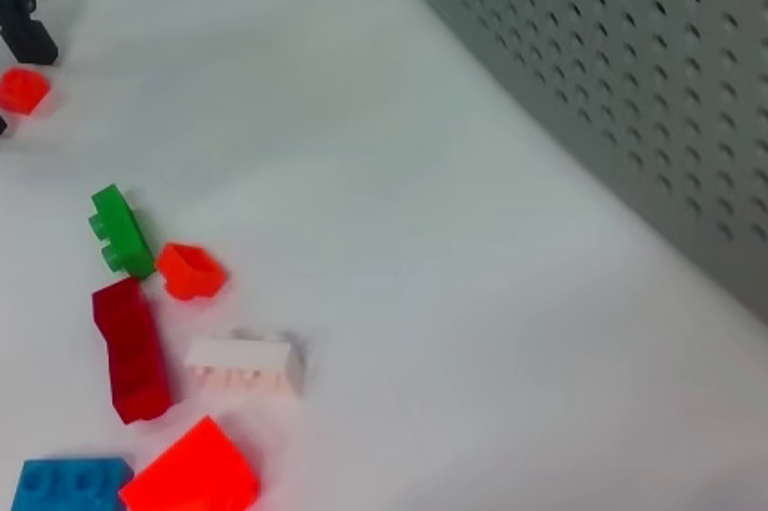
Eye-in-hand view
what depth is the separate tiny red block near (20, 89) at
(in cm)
42.4 cm
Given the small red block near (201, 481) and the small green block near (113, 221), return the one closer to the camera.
the small red block
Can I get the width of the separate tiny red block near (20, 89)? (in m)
0.018 m
